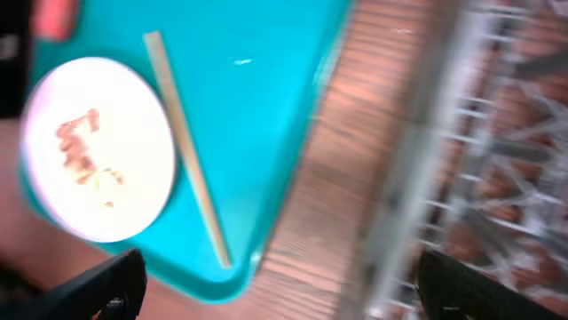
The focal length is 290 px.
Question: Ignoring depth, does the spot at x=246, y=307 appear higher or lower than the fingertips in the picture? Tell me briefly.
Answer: In the picture, the spot at x=246, y=307 appears lower than the fingertips.

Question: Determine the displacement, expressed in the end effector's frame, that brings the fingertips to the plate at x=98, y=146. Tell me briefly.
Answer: Go 18.9 cm left, 3.9 cm down and 19.9 cm forward.

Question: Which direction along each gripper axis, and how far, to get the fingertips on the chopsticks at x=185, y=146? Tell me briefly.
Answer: Shift 9.4 cm left, 3.4 cm down and 18.7 cm forward.

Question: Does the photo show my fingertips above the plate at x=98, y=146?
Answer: No.

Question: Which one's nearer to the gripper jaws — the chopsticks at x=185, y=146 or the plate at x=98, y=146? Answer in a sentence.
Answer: Of the chopsticks at x=185, y=146 and the plate at x=98, y=146, the fingers are closer to the chopsticks.

